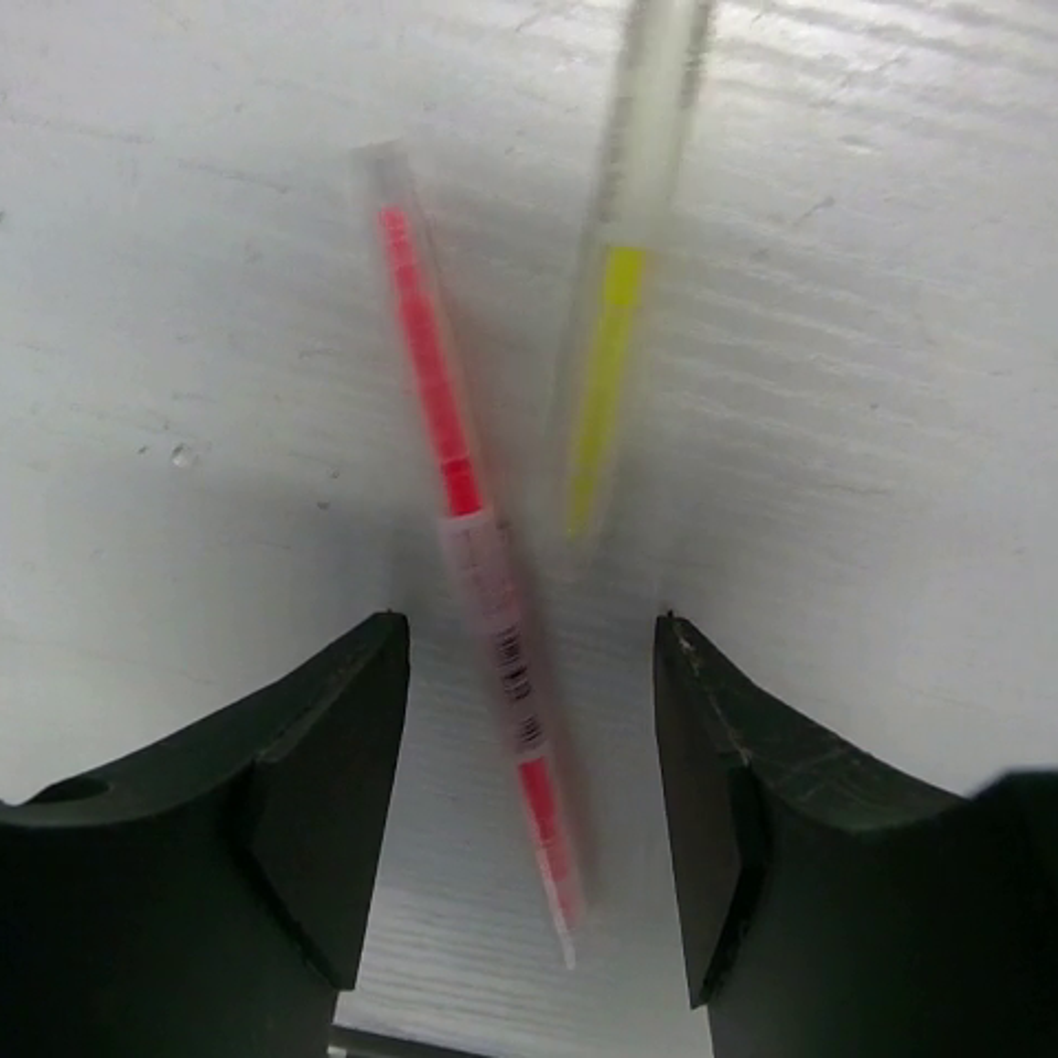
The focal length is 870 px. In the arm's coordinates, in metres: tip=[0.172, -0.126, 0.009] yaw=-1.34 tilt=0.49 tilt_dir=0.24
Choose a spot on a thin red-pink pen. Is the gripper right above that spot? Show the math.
Thin red-pink pen: pixel (470, 527)
Where the gripper would land: (528, 628)
Gap right in the picture ≈ -0.010 m
Gap up in the picture ≈ 0.019 m
Picture right, in the arm's axes = (cos(yaw), sin(yaw)) = (cos(-1.34), sin(-1.34)) = (0.229, -0.973)
Picture up, in the arm's axes = (-sin(yaw), cos(yaw)) = (0.973, 0.229)
Move = gap right × picture right + gap up × picture up = -0.010 × (0.229, -0.973) + 0.019 × (0.973, 0.229) = (0.016, 0.014) m
New position = tip + move = (0.172, -0.126) + (0.016, 0.014) = (0.188, -0.112) m
Length of the move = √(0.016² + 0.014²) = 0.021 m
Lined up (within 0.02 m)? 0.021 ≥ 0.02, so no
